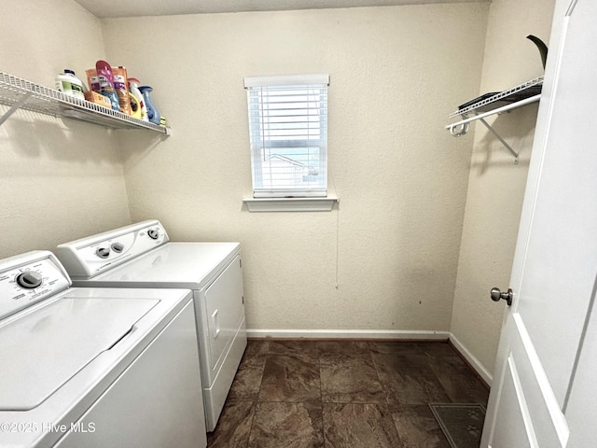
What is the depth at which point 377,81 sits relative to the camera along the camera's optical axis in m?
1.67

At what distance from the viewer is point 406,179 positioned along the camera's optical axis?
1.79 metres

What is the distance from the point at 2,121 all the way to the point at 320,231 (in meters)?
1.71

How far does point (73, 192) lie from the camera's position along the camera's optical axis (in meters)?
1.44

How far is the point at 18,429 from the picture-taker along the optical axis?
1.47 ft

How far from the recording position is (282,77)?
1.67m

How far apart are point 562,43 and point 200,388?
179cm

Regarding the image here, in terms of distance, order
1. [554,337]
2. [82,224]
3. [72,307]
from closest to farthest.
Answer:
[554,337] < [72,307] < [82,224]

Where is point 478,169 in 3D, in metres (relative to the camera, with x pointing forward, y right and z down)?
(1.66, 1.24, -0.38)

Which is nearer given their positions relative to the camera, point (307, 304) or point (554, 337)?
point (554, 337)

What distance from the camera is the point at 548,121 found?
2.25 feet

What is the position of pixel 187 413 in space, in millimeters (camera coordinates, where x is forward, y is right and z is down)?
(1020, -469, 802)

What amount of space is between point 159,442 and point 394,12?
252 cm

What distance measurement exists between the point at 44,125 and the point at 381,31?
2091mm

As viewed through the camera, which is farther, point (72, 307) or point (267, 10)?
point (267, 10)

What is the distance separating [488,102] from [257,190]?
146 cm

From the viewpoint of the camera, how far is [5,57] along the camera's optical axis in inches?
44.8

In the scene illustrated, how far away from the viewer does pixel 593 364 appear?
407 mm

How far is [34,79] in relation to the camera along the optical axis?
1.25 metres

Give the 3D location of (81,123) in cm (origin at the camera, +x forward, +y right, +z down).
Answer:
(151, -136, -63)

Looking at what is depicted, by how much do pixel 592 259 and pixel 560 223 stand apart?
0.52 feet

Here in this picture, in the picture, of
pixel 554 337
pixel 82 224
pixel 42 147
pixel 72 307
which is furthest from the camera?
pixel 82 224

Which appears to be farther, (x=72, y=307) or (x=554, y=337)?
(x=72, y=307)
